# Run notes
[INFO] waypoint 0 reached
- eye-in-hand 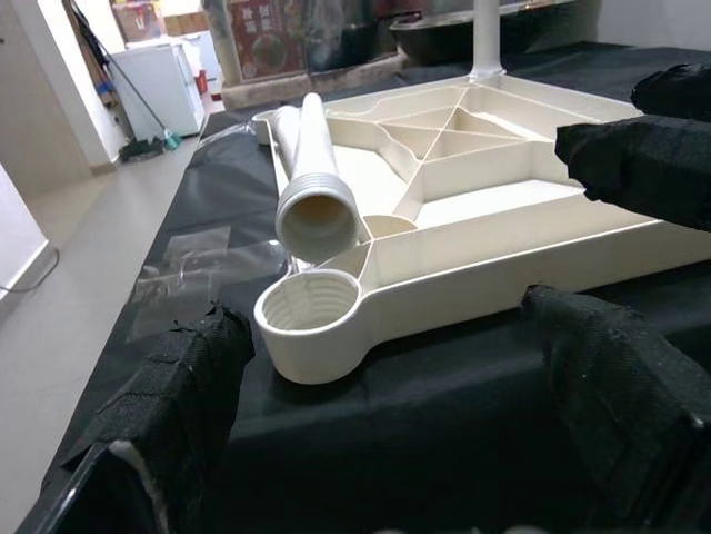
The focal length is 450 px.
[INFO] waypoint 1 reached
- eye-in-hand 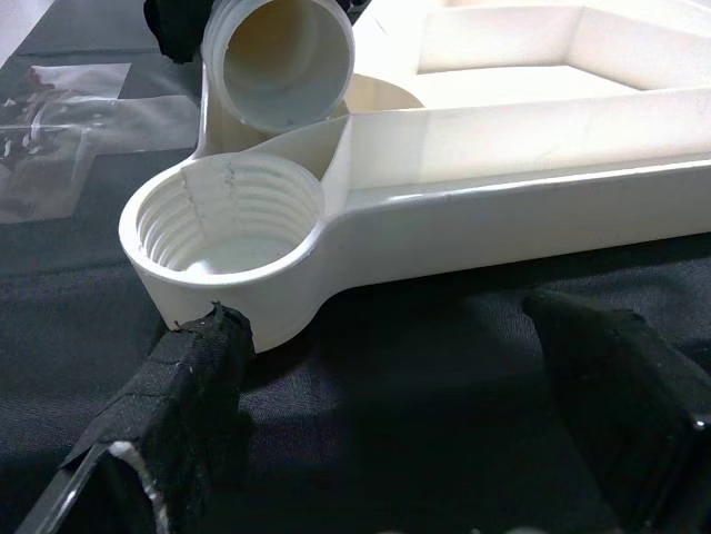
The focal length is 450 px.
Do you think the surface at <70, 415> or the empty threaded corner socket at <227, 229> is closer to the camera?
the surface at <70, 415>
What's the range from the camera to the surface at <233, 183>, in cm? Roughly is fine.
17 centimetres
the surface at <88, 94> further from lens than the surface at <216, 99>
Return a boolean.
true
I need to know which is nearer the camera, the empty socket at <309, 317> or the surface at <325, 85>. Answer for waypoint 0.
the empty socket at <309, 317>
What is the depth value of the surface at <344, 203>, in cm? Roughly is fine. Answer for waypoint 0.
23 centimetres
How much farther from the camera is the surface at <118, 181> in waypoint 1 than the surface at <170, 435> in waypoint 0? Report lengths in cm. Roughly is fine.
17 centimetres
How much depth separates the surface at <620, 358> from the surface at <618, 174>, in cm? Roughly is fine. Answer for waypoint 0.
5 centimetres
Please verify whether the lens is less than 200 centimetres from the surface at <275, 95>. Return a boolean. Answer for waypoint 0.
true
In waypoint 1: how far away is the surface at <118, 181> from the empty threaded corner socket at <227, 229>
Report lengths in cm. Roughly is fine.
10 centimetres
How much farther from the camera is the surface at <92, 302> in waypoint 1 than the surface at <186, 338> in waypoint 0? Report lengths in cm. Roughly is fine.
8 centimetres
